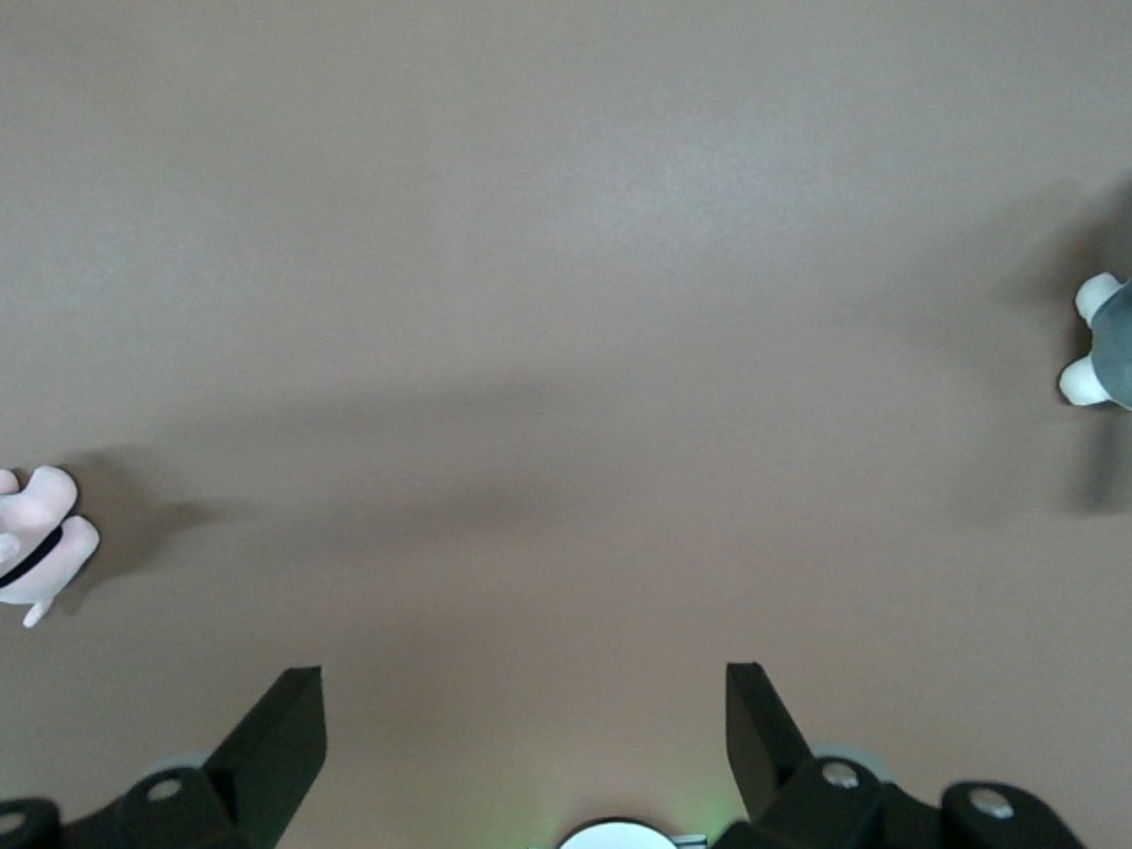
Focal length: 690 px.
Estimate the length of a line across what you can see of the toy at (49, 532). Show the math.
True span ≈ 13.3 cm
Edge pixels: (49, 467), (49, 609)
Span in pixels = 609 - 467 = 142 px
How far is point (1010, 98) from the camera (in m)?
0.54
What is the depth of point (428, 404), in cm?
60.3
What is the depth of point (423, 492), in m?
0.62
